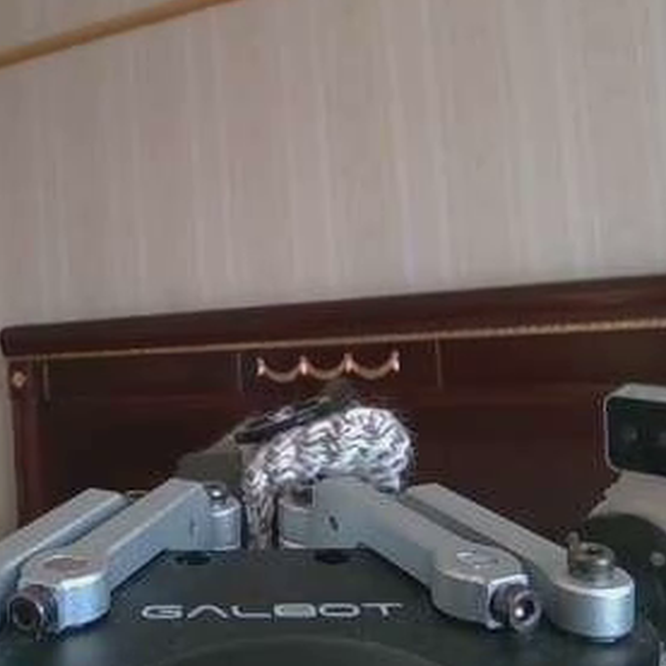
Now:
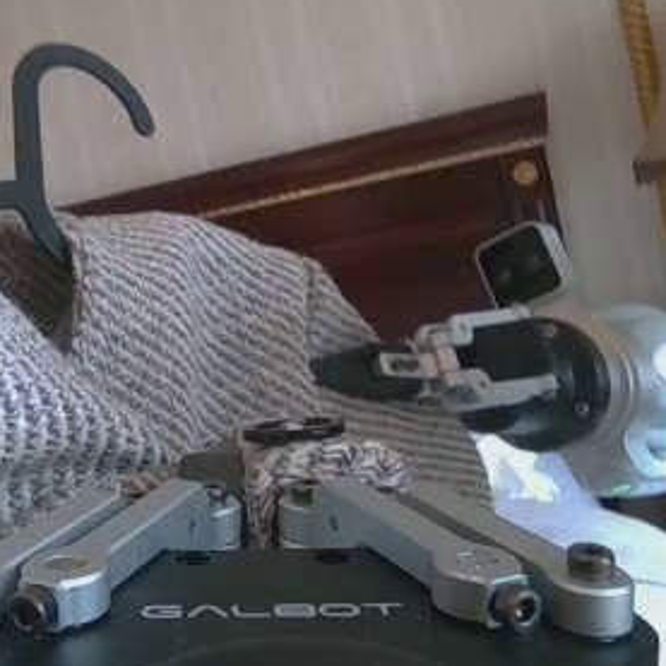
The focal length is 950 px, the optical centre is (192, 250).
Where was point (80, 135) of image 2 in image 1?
[329, 236]
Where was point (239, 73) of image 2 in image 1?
[497, 196]
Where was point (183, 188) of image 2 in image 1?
[423, 305]
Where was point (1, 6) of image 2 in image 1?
[271, 103]
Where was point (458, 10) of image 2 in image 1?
out of view
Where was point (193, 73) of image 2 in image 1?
[449, 190]
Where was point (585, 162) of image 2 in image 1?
out of view
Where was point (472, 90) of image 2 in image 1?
out of view
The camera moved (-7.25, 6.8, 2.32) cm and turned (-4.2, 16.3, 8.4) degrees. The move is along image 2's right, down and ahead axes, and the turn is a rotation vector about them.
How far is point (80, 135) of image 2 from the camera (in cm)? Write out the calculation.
Same point in image 1: (329, 236)
Lens distortion: small
Corrected for the turn = (329, 236) rotated by (4.2, -16.3, -8.4) degrees = (49, 166)
Parallax in x = 49 - 80 = -31 px
Pixels from centre = 49 - 192 = -143 px
Depth = (focal length * move right - pixels from centre * move ahead) / parallax = (950 * (-7.25) - (-143) * 2.32) / (-31) = (-6887.5 - (-331.76)) / (-31) = -6555.74 / (-31) = 211.5 cm
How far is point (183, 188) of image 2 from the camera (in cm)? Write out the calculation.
Same point in image 1: (423, 305)
Lens distortion: small
Corrected for the turn = (423, 305) rotated by (4.2, -16.3, -8.4) degrees = (149, 221)
Parallax in x = 149 - 183 = -34 px
Pixels from centre = 149 - 192 = -43 px
Depth = (focal length * move right - pixels from centre * move ahead) / parallax = (950 * (-7.25) - (-43) * 2.32) / (-34) = (-6887.5 - (-99.76)) / (-34) = -6787.74 / (-34) = 199.6 cm
